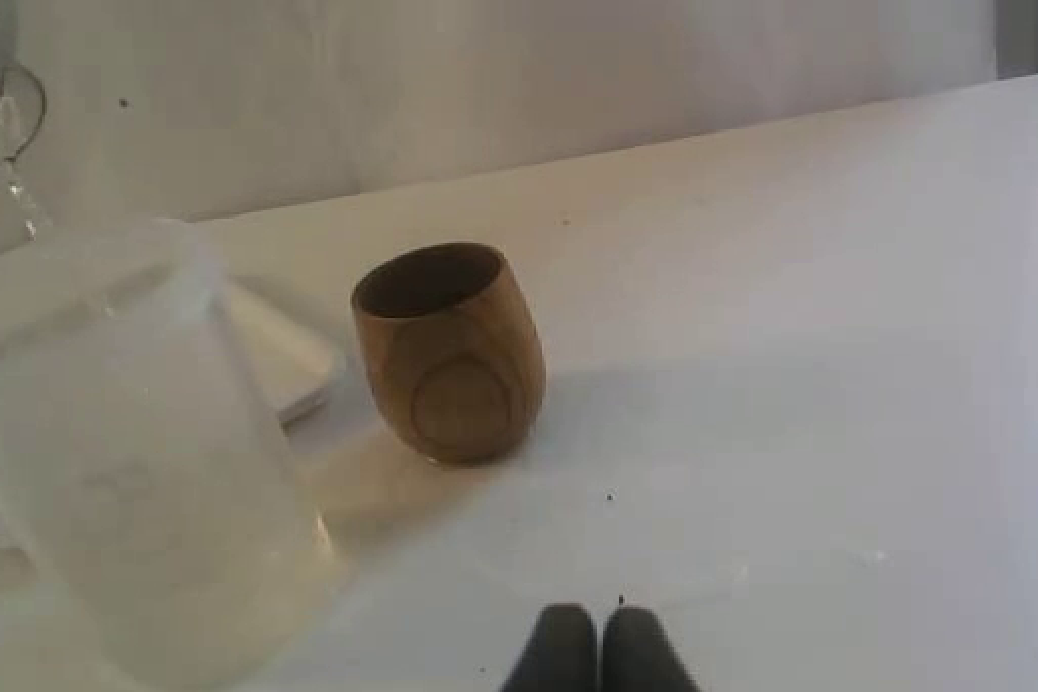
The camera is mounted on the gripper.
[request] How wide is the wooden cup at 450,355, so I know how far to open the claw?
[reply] 7.8 cm
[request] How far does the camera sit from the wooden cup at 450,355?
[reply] 42.4 cm
